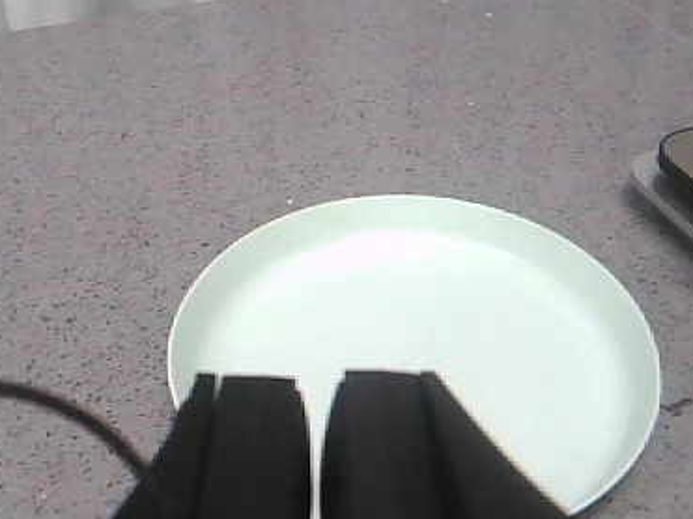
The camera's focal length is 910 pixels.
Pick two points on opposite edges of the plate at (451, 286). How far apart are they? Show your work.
Real span ~ 18.1 cm
Edge pixels: (181, 310), (658, 376)
Span in pixels = sqrt((658 - 181)**2 + (376 - 310)**2) = 482 px
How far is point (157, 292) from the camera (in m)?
0.403
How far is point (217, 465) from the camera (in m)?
0.093
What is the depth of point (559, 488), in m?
0.311
